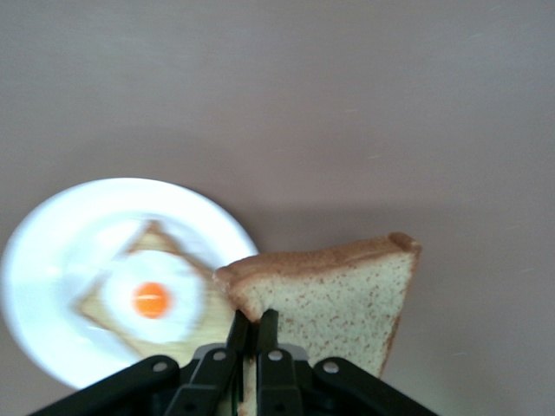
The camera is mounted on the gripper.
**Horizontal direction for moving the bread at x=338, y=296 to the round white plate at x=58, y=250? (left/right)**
Left

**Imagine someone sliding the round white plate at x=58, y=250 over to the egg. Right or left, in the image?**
Right

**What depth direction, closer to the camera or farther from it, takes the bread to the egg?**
Farther

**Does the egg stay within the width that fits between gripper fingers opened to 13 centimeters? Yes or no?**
Yes

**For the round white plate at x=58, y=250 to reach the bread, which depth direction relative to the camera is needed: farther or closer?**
Closer

